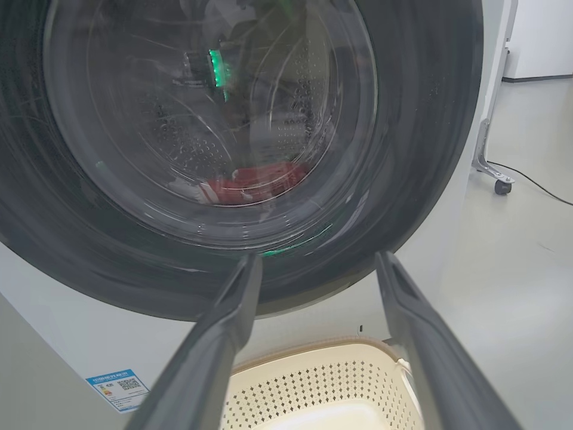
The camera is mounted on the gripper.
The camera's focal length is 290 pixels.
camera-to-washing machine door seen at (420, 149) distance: 0.281 m
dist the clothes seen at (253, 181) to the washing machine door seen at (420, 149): 0.206 m
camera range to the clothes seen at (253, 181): 0.384 m
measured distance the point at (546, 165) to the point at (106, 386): 1.540 m
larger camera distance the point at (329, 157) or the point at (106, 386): the point at (106, 386)
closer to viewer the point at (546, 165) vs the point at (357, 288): the point at (357, 288)
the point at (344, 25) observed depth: 0.260 m
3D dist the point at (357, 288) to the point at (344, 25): 0.327 m
